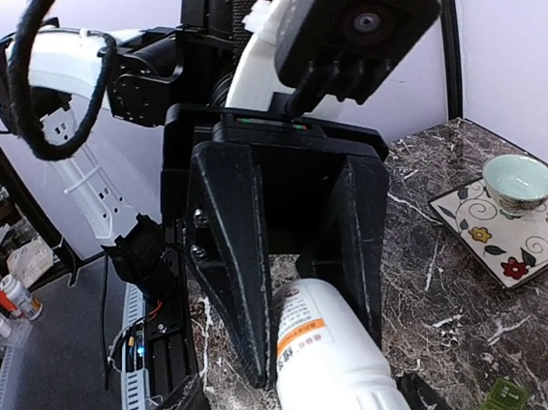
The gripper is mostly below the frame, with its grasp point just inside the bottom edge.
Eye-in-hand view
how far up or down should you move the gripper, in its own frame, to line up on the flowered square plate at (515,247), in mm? 117 millimeters down.
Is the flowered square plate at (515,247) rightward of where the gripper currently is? Yes.
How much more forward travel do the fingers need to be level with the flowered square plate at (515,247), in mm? 291 millimeters.
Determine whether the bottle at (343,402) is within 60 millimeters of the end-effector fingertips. Yes.
